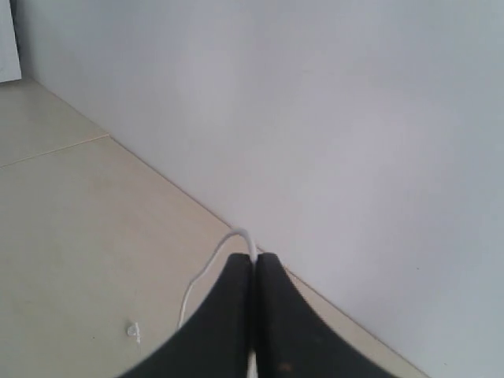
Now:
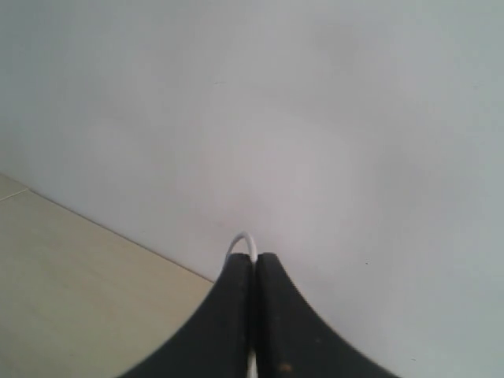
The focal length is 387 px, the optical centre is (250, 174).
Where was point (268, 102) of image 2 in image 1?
[349, 98]
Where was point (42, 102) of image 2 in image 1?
[132, 59]
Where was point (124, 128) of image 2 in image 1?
[205, 97]
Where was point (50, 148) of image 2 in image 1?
[133, 102]
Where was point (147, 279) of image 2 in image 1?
[205, 238]
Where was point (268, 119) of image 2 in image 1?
[346, 114]
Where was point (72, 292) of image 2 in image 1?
[139, 237]
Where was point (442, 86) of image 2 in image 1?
out of view
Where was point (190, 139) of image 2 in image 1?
[265, 119]
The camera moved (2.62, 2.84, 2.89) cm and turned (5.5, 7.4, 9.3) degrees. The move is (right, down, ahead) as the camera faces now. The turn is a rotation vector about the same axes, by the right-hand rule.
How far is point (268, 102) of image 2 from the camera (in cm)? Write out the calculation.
In image 1: (349, 98)
Lens distortion: small
Corrected for the turn = (349, 98) rotated by (-5.5, -7.4, -9.3) degrees = (286, 127)
Disparity in y = 127 - 102 = 25 px
Pixels from centre = 127 - 174 = -47 px
Depth = (focal length * move down - pixels from centre * move ahead) / disparity = (387 * 2.84 - (-47) * 2.89) / 25 = (1099.08 - (-135.83)) / 25 = 1234.91 / 25 = 49.4 cm
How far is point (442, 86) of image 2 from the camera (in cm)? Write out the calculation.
In image 1: out of view, so can't triangulate
Depth by eye: about 38.8 cm
